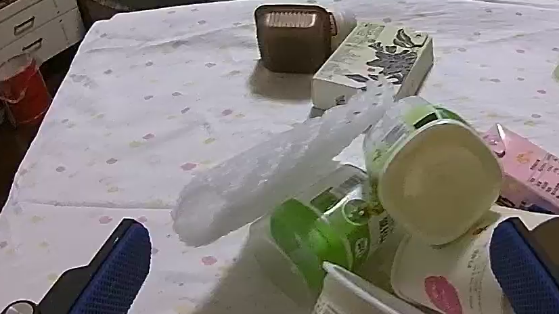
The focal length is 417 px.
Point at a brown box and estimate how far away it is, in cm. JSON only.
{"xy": [290, 36], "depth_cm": 36.9}
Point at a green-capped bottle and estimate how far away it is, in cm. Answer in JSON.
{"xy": [325, 232], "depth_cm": 20.4}
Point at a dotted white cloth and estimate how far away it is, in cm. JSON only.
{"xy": [129, 125], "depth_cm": 34.9}
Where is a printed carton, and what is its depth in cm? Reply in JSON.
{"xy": [372, 63], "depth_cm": 35.8}
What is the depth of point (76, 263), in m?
0.23
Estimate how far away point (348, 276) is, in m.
0.15
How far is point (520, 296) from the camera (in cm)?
8.6
